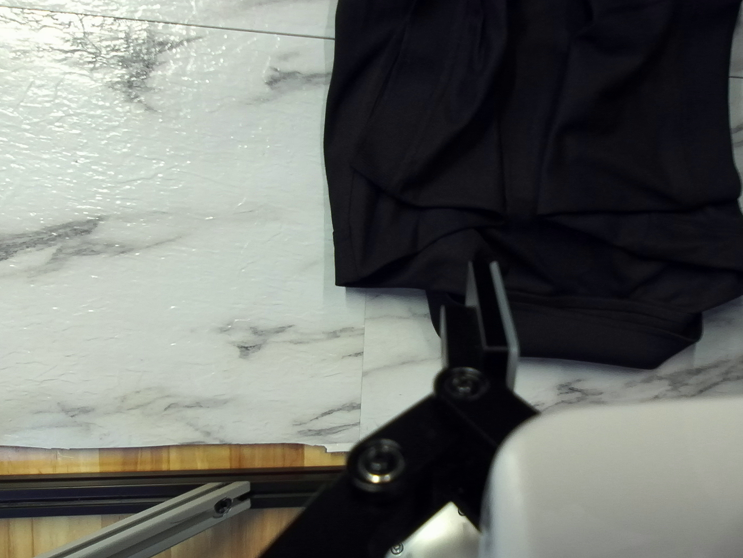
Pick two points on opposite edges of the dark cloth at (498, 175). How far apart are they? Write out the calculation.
Physical size ≈ 27.8 cm
Opposite edges: (327, 175), (738, 175)
Size in the image = 738 − 327 = 411 px
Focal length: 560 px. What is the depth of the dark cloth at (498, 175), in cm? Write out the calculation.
Depth = focal length × physical size / size in the image = 560 × 27.8 / 411 = 37.9 cm
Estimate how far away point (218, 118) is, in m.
0.355
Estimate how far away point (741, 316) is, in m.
0.426
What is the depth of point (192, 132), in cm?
35.4
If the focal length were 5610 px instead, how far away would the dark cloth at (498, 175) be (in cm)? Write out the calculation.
Depth = focal length × physical size / size in the image = 5610 × 27.8 / 411 = 379.5 cm
